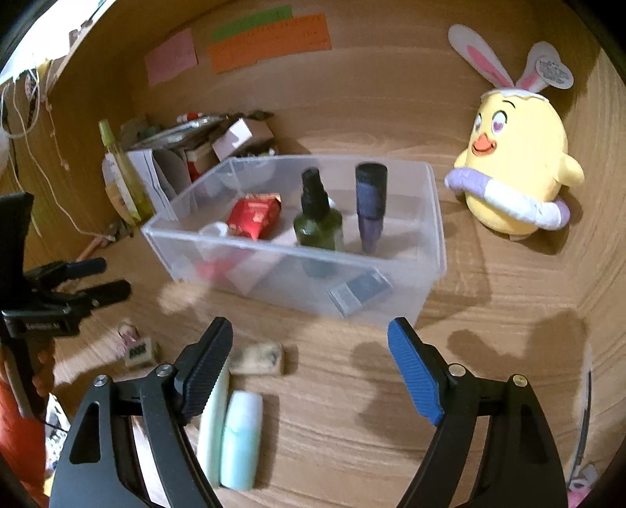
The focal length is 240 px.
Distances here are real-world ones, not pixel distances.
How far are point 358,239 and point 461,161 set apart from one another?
0.209m

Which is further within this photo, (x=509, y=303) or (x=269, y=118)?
(x=269, y=118)

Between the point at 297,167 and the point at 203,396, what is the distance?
10.21 inches

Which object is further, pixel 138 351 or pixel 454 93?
pixel 454 93

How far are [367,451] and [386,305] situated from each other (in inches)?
3.94

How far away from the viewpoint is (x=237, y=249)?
165 millimetres

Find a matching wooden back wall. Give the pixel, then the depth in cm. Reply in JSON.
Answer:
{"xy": [372, 97], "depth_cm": 28.3}

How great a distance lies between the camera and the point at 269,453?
0.119 meters

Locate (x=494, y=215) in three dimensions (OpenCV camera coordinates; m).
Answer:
(0.193, -0.046, 0.193)

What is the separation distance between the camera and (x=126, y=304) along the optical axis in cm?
23.6

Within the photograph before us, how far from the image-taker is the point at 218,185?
287mm

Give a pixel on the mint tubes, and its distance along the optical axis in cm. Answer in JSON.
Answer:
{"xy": [240, 441], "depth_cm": 11.5}

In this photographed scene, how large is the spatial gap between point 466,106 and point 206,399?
41.1 centimetres

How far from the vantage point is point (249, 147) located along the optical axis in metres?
0.341

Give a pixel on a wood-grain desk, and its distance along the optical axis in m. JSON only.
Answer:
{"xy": [488, 312], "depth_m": 0.165}

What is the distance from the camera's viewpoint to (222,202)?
0.994 feet

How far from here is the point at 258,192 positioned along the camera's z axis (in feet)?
1.055

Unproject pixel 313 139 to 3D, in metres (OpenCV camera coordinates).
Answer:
(0.009, -0.195, 0.359)

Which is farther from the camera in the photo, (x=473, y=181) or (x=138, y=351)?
(x=473, y=181)

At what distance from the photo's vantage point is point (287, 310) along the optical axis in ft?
0.675
